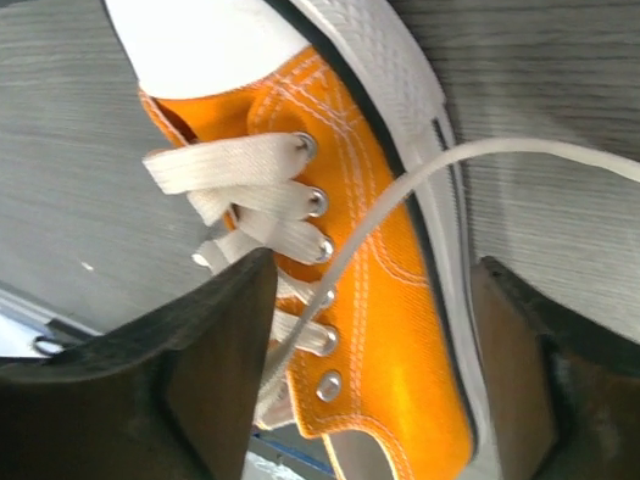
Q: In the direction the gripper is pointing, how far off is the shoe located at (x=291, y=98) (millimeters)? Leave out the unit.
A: 21
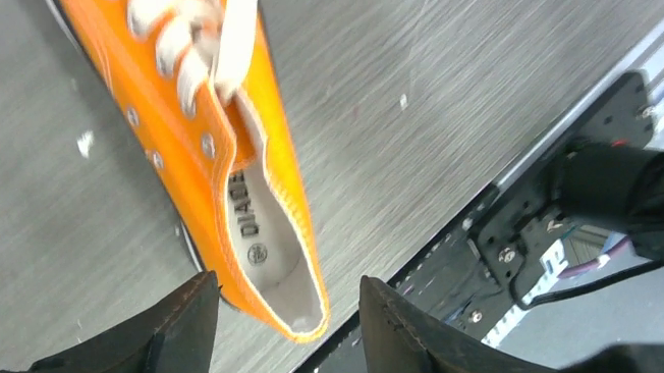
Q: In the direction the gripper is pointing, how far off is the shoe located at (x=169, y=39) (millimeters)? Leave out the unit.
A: 70
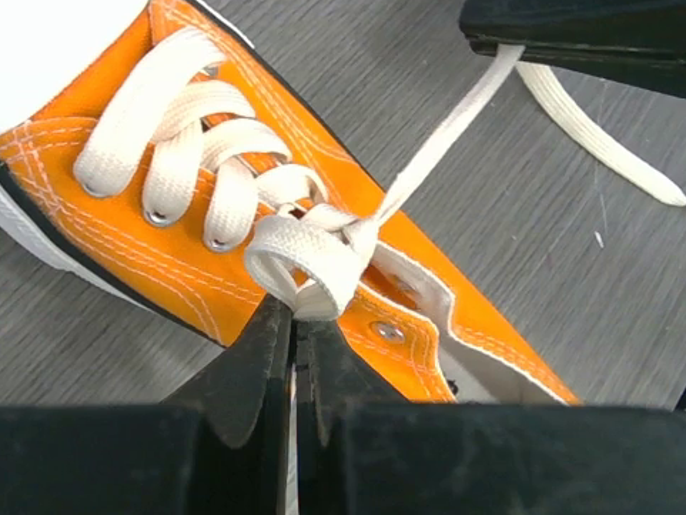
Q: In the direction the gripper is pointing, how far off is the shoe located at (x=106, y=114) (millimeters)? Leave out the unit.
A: 29
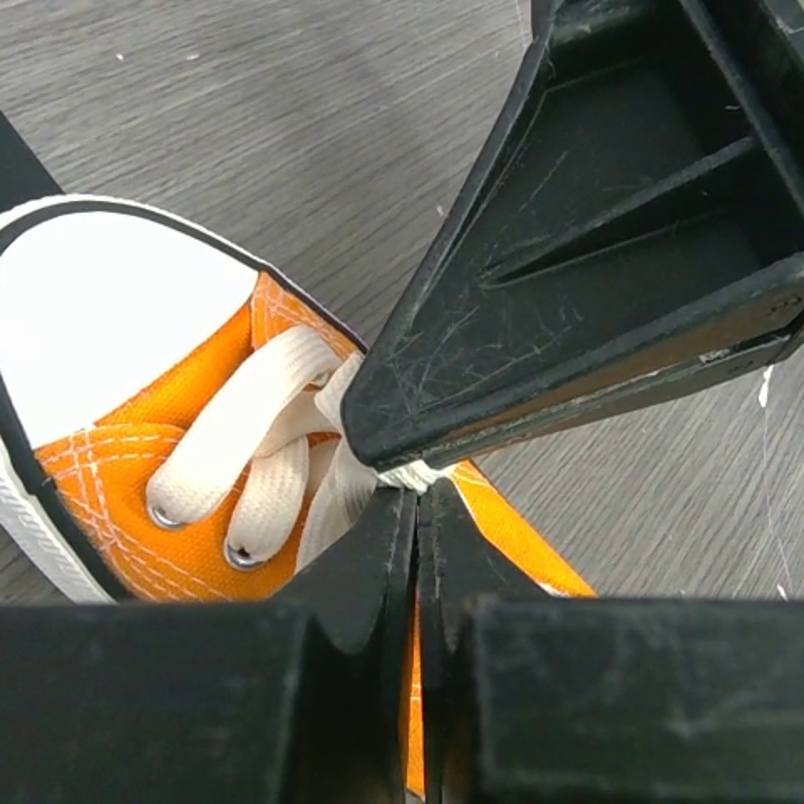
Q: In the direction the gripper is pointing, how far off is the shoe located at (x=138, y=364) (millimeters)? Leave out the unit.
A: 15
